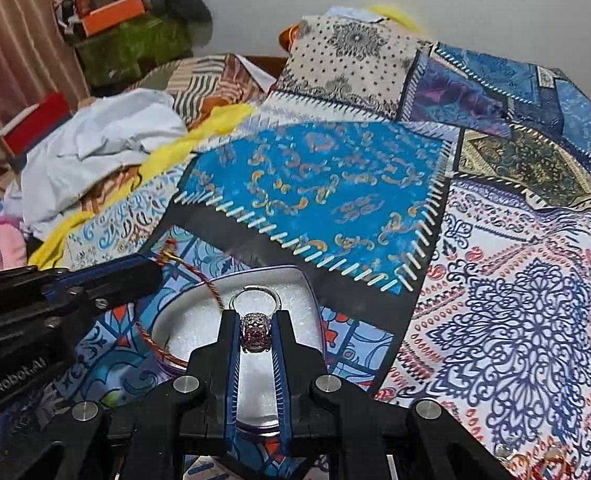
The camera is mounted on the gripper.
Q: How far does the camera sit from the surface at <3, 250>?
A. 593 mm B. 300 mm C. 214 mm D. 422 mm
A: D.
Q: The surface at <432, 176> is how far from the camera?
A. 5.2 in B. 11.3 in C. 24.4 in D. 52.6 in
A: B.
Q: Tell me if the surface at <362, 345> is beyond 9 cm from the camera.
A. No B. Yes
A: B.
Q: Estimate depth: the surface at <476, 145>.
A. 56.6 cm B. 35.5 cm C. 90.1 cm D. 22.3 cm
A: B.
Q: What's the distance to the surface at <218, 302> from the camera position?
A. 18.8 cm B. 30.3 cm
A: A.
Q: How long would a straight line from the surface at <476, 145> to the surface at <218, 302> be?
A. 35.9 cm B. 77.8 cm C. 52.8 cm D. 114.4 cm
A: A.
